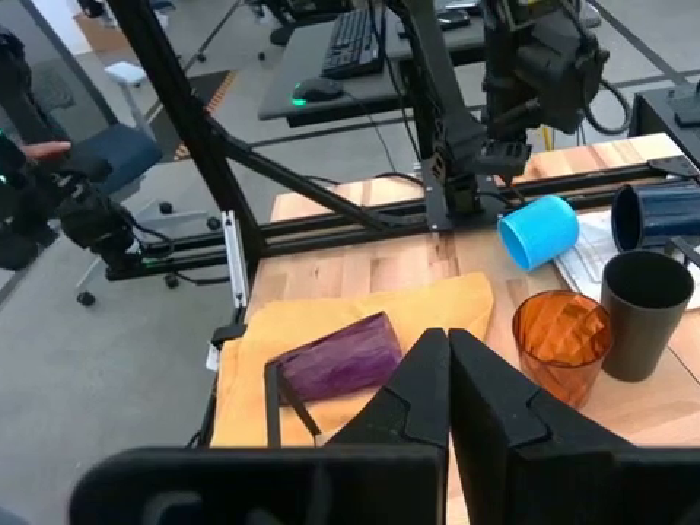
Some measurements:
(1) Tell me whether the jaws would still fall short of the black cup located at (646, 279) once pushed 80 cm along their axis. (Y/N)
Solution: N
(2) With 14 cm more along my pointing direction, would I still be short of the orange tumbler? (Y/N)
Solution: Y
(3) Relative to the hand, does the black cup located at (646, 279) fall on the left or right?
Solution: Right
